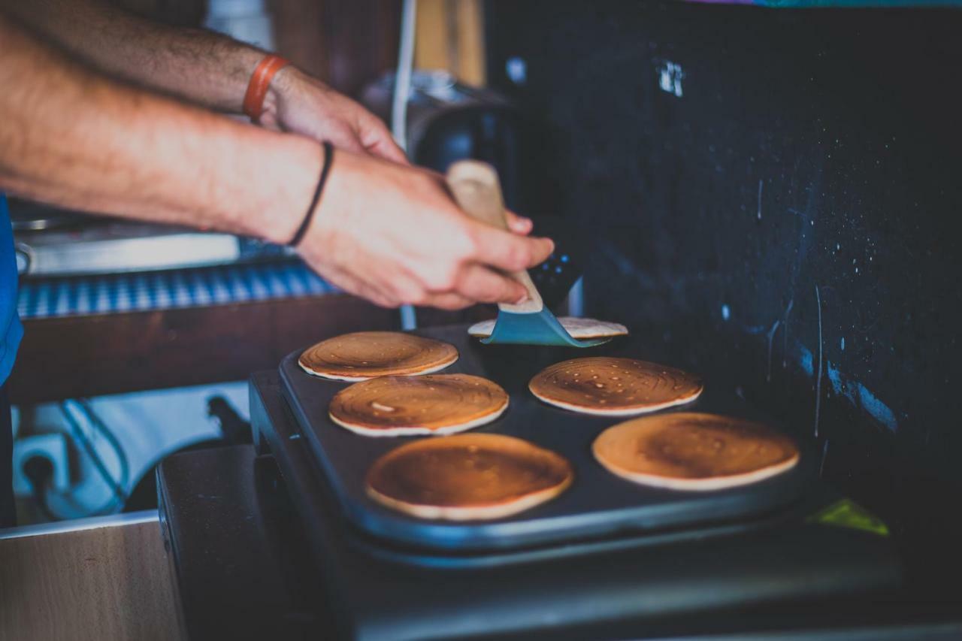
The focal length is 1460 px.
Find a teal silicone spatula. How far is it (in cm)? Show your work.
Location: (491, 213)
Endpoints: (461, 161), (543, 343)
Size in pixels = sqrt((543 - 461)^2 + (343 - 161)^2) = 200 px
Actual size ≈ 12.1 cm
Distance from the camera = focal length * actual size / size in pixels = 1460 * 12.1 / 200 = 88.3 cm
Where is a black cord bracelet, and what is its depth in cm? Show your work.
Location: (316, 195)
Endpoints: (295, 246), (333, 146)
Size in pixels = sqrt((333 - 295)^2 + (246 - 146)^2) = 107 px
Actual size ≈ 5.9 cm
Distance from the camera = focal length * actual size / size in pixels = 1460 * 5.9 / 107 = 80.5 cm
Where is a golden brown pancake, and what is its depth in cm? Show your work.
Location: (467, 476)
Endpoints: (366, 480), (573, 475)
Size in pixels = sqrt((573 - 366)^2 + (480 - 475)^2) = 207 px
Actual size ≈ 11.1 cm
Distance from the camera = focal length * actual size / size in pixels = 1460 * 11.1 / 207 = 78.3 cm
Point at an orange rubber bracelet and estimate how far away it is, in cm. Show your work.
Location: (261, 85)
Endpoints: (247, 116), (274, 55)
Size in pixels = sqrt((274 - 247)^2 + (116 - 55)^2) = 67 px
Actual size ≈ 4.9 cm
Distance from the camera = focal length * actual size / size in pixels = 1460 * 4.9 / 67 = 106.8 cm
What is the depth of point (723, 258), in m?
1.103
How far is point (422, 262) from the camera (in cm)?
80.3
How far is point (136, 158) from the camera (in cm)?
76.6
